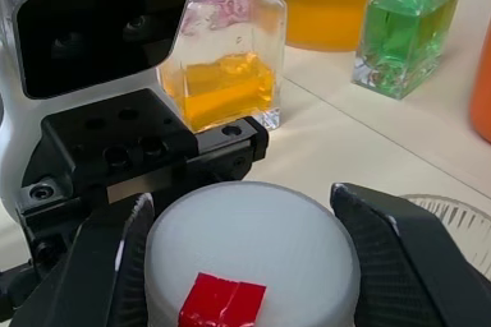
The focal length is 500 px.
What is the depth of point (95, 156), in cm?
13.2
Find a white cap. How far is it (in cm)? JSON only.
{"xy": [238, 231], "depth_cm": 8.7}
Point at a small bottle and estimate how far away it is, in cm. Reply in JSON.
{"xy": [408, 17], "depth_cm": 43.8}
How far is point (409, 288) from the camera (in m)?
0.067
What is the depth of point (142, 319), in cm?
7.8
